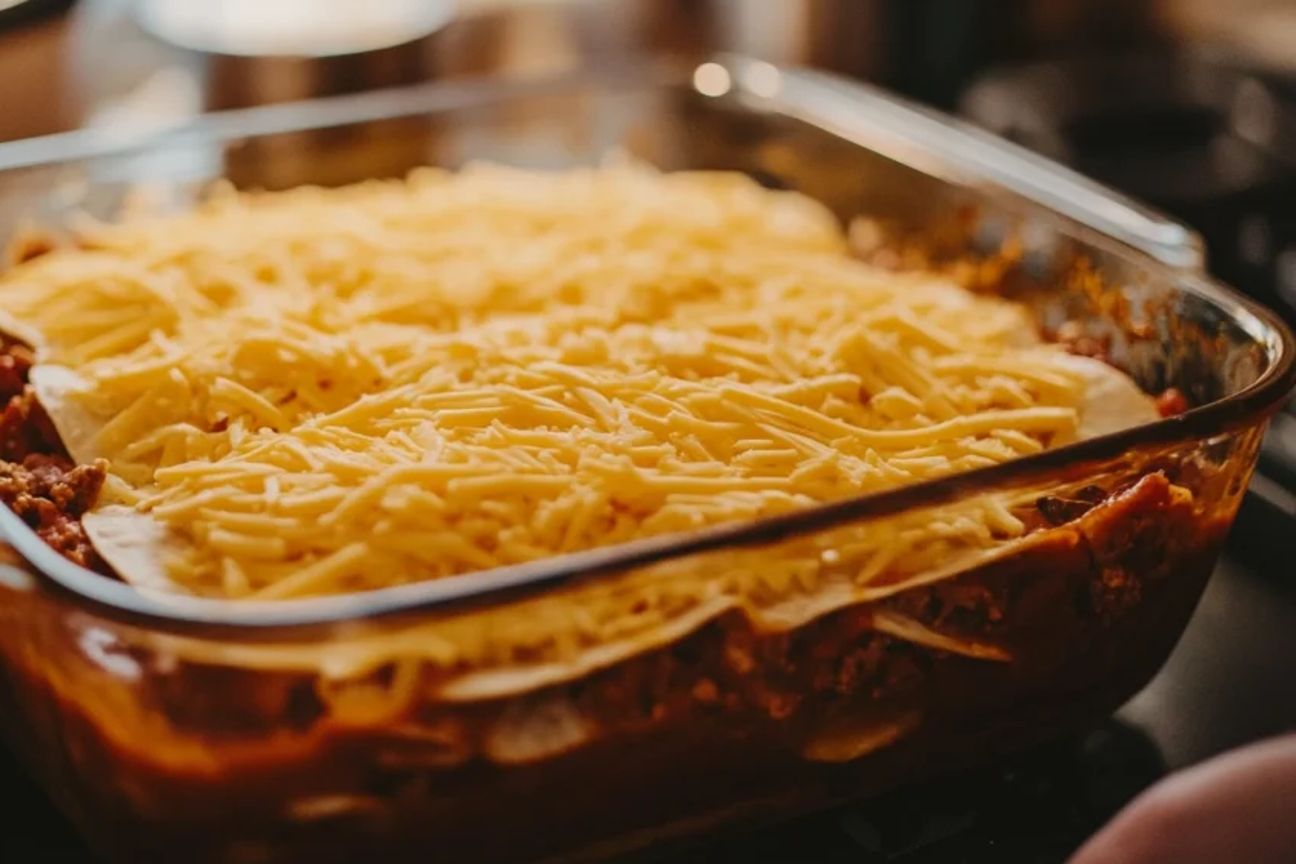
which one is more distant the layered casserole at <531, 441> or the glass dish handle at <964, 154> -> The glass dish handle is farther.
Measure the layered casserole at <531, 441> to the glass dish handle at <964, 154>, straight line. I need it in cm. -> That's roughly 15.1 centimeters.
